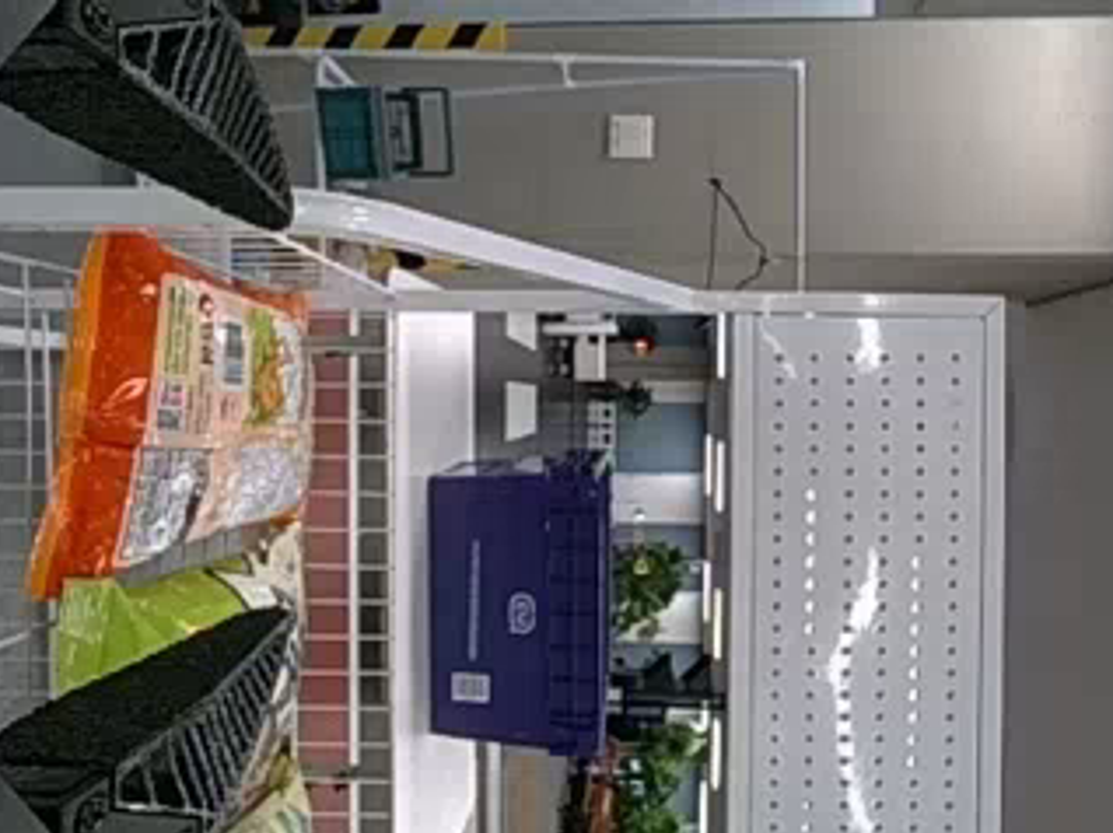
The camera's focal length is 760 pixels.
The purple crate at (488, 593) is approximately 35 cm in width.
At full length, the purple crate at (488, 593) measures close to 52 cm.
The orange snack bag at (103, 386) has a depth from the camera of 32 cm.
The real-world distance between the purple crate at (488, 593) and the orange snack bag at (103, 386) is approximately 115 cm.
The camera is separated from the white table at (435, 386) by 148 cm.
